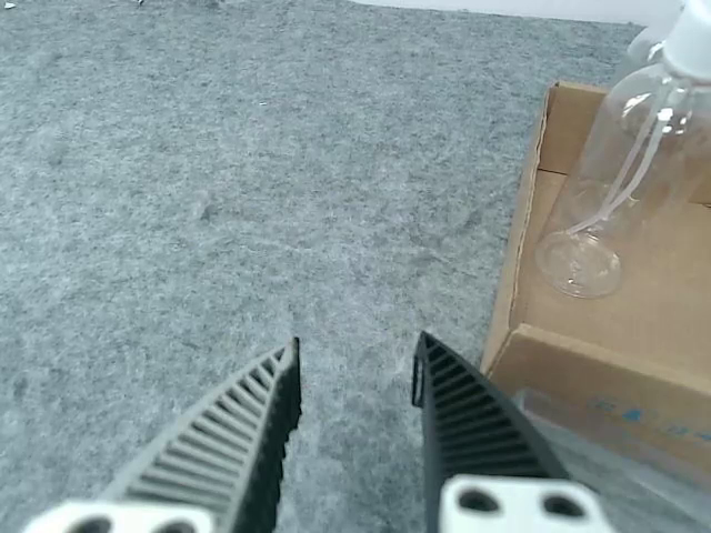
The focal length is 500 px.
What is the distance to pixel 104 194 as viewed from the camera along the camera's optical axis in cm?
29.4

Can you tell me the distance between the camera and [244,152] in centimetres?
31.7

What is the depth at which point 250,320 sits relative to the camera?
0.244 metres

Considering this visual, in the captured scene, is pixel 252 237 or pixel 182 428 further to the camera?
pixel 252 237

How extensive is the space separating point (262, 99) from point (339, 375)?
8.47 inches

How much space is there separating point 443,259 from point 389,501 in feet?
0.411

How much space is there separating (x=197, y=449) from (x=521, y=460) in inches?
2.20

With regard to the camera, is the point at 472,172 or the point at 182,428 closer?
the point at 182,428

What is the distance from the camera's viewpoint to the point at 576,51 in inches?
15.84

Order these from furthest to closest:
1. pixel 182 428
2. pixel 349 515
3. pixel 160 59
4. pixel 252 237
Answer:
pixel 160 59, pixel 252 237, pixel 349 515, pixel 182 428

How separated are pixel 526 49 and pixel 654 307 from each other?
0.796 feet

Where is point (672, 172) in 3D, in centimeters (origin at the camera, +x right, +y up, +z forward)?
(14.5, 4.6, 23.0)

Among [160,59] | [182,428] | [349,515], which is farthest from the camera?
[160,59]

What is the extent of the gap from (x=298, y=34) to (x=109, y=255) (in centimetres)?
24.2

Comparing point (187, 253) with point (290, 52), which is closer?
point (187, 253)

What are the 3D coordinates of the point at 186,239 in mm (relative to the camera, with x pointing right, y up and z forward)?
(-93, 18, 274)

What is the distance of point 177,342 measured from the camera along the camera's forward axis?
239mm

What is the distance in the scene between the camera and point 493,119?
0.342 m

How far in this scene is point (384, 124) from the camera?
0.336 meters

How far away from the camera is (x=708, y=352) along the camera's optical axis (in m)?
0.242

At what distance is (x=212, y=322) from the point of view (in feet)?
0.804

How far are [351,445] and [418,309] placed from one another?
74 mm

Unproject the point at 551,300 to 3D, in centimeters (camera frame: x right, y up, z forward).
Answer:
(10.3, -1.5, 26.4)
